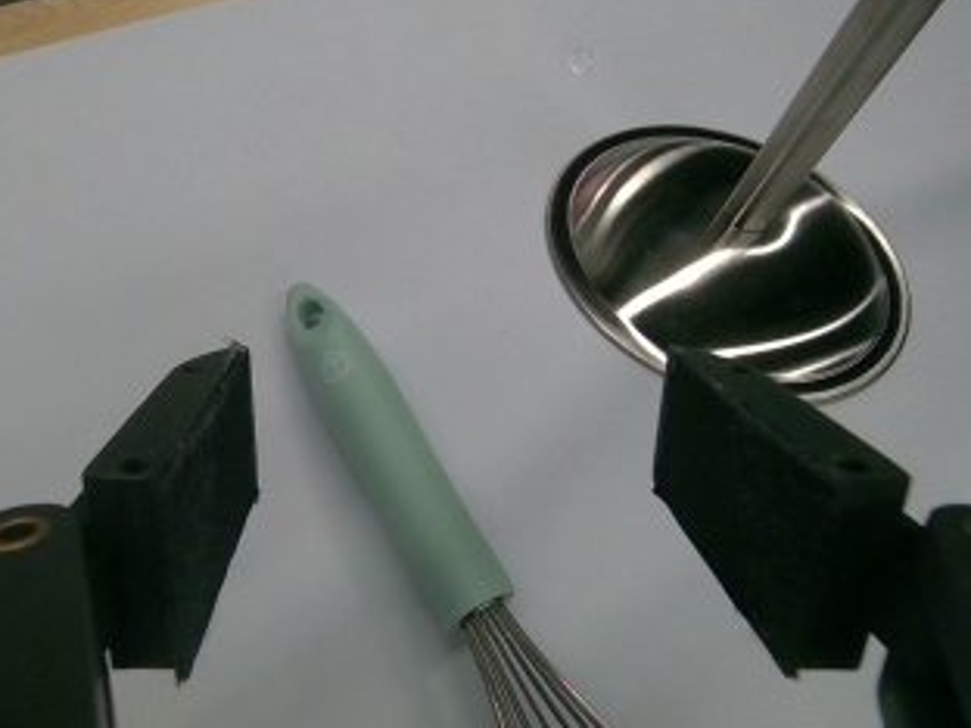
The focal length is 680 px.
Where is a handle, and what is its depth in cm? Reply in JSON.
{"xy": [462, 580], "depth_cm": 17.3}
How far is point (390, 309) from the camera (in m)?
0.251
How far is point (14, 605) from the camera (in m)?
0.057
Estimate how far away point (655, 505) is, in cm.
21.7
